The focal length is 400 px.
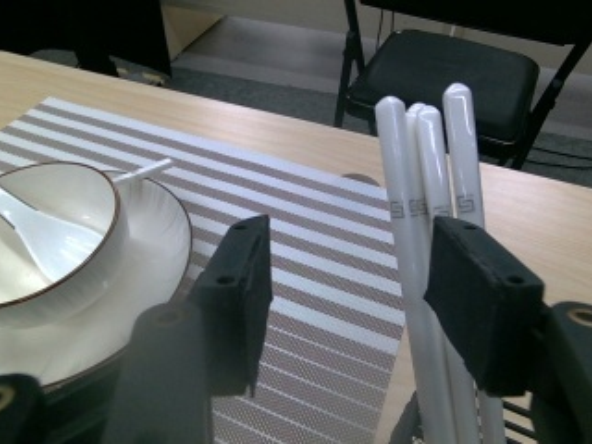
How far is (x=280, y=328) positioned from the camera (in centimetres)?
28.2

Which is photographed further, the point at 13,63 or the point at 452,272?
the point at 13,63

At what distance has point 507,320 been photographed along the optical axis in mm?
69

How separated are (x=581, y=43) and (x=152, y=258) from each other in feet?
2.388

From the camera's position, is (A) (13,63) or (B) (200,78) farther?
(B) (200,78)

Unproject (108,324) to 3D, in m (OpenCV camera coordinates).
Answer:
(-0.128, 0.070, 0.281)

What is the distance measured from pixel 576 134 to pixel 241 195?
4.998ft

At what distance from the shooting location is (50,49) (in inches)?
62.76

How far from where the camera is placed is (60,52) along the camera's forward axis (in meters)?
1.626

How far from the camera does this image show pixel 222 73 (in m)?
1.763

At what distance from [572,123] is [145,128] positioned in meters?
1.551

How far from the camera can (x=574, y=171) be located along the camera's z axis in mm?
1299

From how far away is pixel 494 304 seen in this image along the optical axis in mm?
69

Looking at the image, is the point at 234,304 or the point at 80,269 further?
the point at 80,269

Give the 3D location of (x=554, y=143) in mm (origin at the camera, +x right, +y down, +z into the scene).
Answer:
(930, -283, 1394)

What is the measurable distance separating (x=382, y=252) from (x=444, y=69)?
30.20 inches

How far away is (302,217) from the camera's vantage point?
34.7cm

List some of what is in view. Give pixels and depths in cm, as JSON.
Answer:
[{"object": "white chopsticks", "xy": [428, 167], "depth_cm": 11.4}]
